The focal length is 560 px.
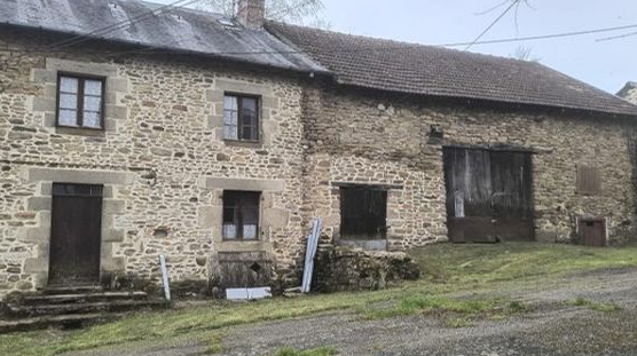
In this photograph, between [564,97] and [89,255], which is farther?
[564,97]

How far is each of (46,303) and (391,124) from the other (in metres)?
8.94

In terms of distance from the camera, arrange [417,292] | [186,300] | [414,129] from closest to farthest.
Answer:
[417,292] → [186,300] → [414,129]

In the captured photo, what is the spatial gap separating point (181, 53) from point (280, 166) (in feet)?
10.7

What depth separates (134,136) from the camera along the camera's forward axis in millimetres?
11494

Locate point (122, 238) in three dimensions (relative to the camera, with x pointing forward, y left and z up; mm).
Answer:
(11131, 3920, -1212)

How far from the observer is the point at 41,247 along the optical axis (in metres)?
10.4

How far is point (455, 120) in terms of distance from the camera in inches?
606

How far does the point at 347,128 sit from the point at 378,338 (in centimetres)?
870

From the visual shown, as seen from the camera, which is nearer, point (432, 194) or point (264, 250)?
point (264, 250)

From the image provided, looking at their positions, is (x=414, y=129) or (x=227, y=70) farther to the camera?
(x=414, y=129)

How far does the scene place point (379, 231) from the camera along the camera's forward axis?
14127mm

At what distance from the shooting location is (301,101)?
13.4 m

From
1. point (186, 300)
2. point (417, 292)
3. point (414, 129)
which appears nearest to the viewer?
point (417, 292)

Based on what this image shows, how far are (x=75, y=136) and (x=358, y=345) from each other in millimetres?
7879

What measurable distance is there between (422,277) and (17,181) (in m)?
8.13

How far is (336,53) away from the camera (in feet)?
51.7

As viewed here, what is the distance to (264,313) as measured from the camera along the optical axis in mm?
8733

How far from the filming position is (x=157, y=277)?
1137cm

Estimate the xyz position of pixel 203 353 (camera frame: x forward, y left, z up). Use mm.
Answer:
(5828, 1210, -1841)

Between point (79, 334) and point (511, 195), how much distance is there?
38.8 ft

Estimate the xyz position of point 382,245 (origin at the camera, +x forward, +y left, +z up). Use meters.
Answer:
(14.07, -1.59, -1.69)

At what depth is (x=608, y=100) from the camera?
18103 millimetres
